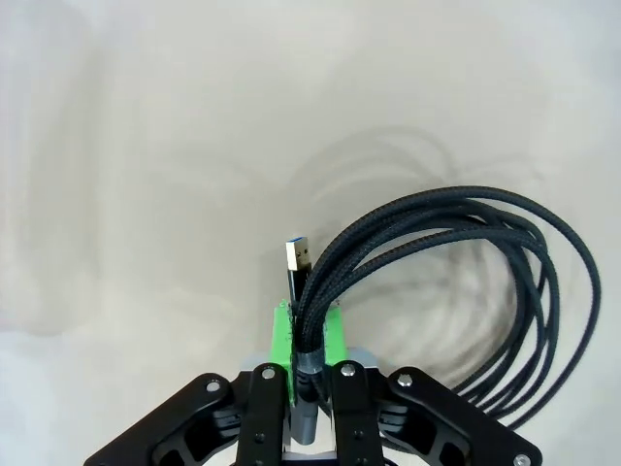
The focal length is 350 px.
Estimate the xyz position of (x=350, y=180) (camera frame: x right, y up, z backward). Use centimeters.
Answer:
(1.9, 2.7, -15.8)

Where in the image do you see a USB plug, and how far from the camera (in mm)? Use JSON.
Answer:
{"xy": [298, 258], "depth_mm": 153}

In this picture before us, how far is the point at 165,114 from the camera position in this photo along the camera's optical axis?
15.1 centimetres

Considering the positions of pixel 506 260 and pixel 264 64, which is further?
pixel 506 260

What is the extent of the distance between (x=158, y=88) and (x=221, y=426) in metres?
0.15

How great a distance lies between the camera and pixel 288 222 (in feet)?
0.54

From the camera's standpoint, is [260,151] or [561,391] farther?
[561,391]

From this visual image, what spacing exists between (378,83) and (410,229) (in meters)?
0.07

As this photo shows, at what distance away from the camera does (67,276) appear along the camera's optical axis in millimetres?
170

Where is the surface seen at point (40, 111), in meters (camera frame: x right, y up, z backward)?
(-0.152, 0.073, -0.148)

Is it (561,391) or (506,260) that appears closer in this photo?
(506,260)

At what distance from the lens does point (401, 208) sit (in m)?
0.14

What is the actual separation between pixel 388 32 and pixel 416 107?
0.126 ft

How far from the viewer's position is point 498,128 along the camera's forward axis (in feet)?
0.50

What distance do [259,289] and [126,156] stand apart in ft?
0.31

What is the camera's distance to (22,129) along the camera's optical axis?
150 millimetres

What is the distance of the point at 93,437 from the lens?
0.20 m

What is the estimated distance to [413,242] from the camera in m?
0.14
